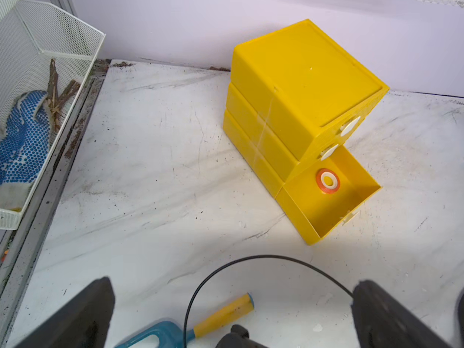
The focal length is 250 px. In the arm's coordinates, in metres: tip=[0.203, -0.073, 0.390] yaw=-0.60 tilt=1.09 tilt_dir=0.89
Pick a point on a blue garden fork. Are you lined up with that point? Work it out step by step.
Blue garden fork: pixel (168, 332)
Going straight down, the gripper lands at: (202, 330)
Gap right in the image: about -0.052 m
Gap up in the image: about -0.004 m
Image right, in the arm's axes = (cos(yaw), sin(yaw)) = (cos(-0.60), sin(-0.60)) = (0.825, -0.565)
Image up, in the arm's axes = (-sin(yaw), cos(yaw)) = (0.565, 0.825)
Move = gap right * image right + gap up * image up = -0.052 * (0.825, -0.565) + (-0.004) * (0.565, 0.825) = (-0.045, 0.026) m
New position = tip + move = (0.203, -0.073) + (-0.045, 0.026) = (0.158, -0.047) m
Length of the move = sqrt((-0.045)^2 + 0.026^2) = 0.052 m
Lined up (within 0.02 m)? 0.052 >= 0.02, so no
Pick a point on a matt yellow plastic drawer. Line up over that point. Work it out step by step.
Matt yellow plastic drawer: pixel (305, 84)
Going straight down, the gripper lands at: (202, 330)
Gap right in the image: about 0.135 m
Gap up in the image: about 0.302 m
Image right, in the arm's axes = (cos(yaw), sin(yaw)) = (cos(-0.60), sin(-0.60)) = (0.825, -0.565)
Image up, in the arm's axes = (-sin(yaw), cos(yaw)) = (0.565, 0.825)
Move = gap right * image right + gap up * image up = 0.135 * (0.825, -0.565) + 0.302 * (0.565, 0.825) = (0.282, 0.173) m
New position = tip + move = (0.203, -0.073) + (0.282, 0.173) = (0.485, 0.100) m
Length of the move = sqrt(0.282^2 + 0.173^2) = 0.331 m
Lined up before moving (within 0.02 m)? 0.331 >= 0.02, so no
